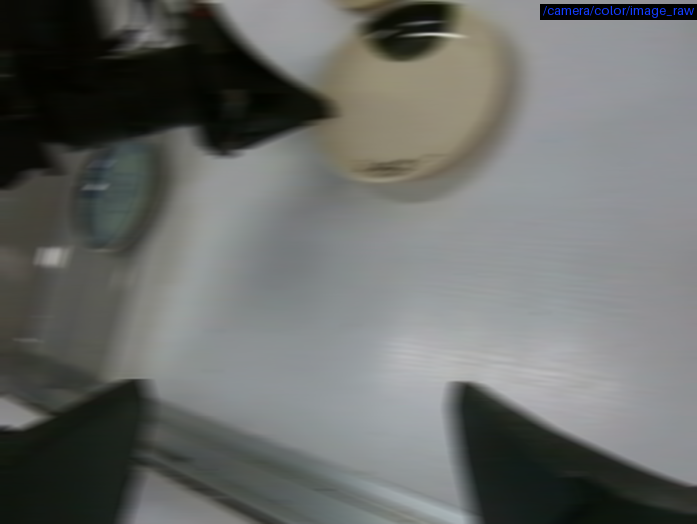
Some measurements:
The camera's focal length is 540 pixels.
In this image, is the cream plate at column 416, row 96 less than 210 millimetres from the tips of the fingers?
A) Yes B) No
B
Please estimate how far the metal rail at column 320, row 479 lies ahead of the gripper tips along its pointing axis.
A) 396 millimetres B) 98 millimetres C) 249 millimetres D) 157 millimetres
B
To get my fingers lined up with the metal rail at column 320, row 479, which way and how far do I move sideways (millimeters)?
right: 7 millimetres
